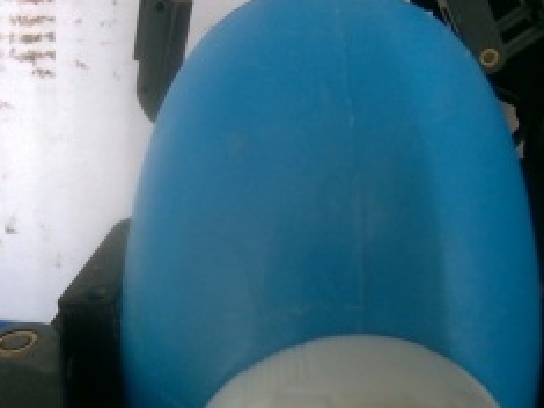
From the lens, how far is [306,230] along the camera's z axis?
64mm

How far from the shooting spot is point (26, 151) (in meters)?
0.354

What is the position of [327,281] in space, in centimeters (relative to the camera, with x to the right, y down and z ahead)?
(0.7, 1.0, 6.2)

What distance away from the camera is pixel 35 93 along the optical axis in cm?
34.3

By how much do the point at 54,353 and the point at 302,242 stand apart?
37 mm

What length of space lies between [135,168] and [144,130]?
28 mm

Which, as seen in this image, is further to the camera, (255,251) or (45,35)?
(45,35)

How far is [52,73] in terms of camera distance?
1.117 feet

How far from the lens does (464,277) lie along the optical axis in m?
0.064

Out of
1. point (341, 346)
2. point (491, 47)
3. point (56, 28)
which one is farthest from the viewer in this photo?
point (56, 28)

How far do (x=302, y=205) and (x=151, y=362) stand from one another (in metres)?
0.029

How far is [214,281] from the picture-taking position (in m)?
0.064

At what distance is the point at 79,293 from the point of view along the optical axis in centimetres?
7.5

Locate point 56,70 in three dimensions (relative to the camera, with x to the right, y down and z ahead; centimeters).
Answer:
(-14.8, -9.1, 34.0)

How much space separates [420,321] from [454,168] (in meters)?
0.021

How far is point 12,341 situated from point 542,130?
0.511 metres

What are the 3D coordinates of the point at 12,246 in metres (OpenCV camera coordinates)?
(-0.197, 0.033, 0.372)

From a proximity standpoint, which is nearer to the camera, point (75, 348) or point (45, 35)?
point (75, 348)

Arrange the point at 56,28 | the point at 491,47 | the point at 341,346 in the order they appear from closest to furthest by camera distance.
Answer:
1. the point at 341,346
2. the point at 491,47
3. the point at 56,28

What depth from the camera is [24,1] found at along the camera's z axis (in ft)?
1.076

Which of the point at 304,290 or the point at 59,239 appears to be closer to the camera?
the point at 304,290

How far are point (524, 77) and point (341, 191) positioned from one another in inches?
18.69

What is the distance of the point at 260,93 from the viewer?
0.228 feet
